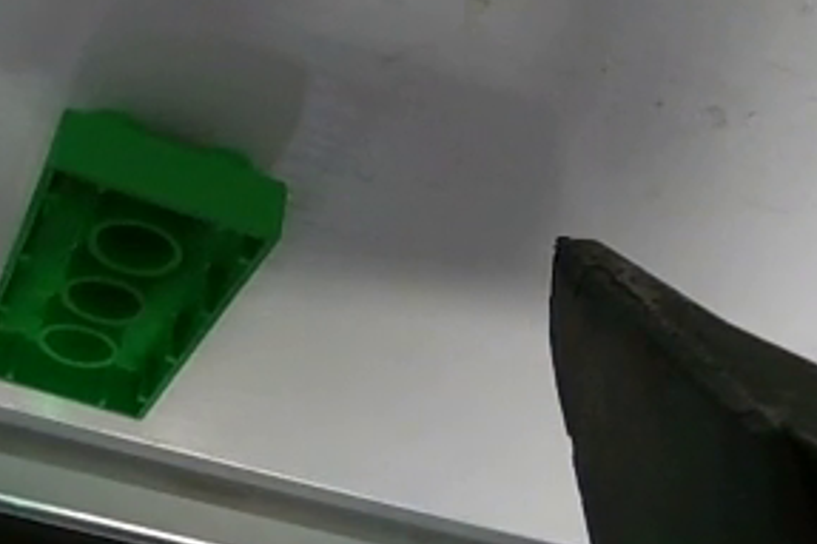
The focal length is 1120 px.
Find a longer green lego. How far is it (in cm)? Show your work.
Location: (149, 226)
Endpoints: (21, 229), (222, 308)
Span in the image = √((222 − 21)² + (308 − 229)²) = 216 px
True span ≈ 3.1 cm
Distance from the camera = focal length × true span / span in the image = 1120 × 3.1 / 216 = 16.1 cm
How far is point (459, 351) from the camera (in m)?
0.188
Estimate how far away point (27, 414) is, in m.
0.234
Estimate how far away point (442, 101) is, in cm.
14.2
